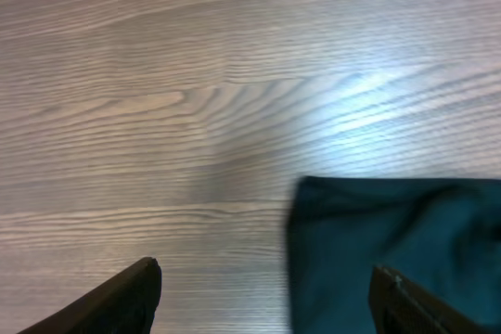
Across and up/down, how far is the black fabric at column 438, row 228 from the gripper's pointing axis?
right: 16.9 cm, then down: 11.1 cm
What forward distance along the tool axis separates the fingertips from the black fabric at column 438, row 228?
roughly 16.8 cm
